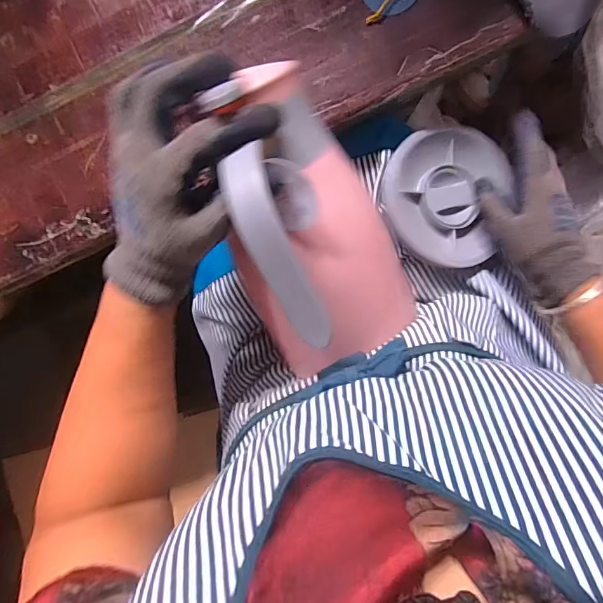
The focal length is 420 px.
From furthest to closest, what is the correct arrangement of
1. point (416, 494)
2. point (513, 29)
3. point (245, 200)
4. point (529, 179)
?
point (529, 179), point (513, 29), point (245, 200), point (416, 494)

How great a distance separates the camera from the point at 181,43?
0.36 metres

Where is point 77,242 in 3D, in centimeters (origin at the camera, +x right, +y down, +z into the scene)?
(-20.8, -5.8, 41.0)

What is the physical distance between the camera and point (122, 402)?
1.030 ft

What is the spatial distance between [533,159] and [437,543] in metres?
0.34

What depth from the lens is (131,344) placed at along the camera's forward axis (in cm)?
30.7

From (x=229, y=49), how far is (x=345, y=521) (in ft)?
1.19

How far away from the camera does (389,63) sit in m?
0.34

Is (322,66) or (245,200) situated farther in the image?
(322,66)

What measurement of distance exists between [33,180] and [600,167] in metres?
0.65

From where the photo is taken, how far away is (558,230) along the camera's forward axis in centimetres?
35.2

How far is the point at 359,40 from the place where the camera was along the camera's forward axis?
1.121ft

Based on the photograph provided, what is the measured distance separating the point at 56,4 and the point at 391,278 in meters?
0.38

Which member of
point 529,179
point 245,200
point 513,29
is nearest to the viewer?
point 245,200

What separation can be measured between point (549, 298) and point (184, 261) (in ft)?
1.01

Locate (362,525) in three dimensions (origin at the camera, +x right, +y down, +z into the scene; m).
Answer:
(0.025, 0.087, 0.175)

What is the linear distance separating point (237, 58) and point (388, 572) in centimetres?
37.6

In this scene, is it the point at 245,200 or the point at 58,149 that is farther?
the point at 58,149

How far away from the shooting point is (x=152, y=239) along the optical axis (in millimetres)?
271

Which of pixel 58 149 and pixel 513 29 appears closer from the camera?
pixel 513 29

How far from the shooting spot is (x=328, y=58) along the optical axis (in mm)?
347

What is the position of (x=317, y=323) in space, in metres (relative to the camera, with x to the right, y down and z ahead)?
(0.012, 0.013, 0.281)

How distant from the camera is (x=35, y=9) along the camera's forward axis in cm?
36.8
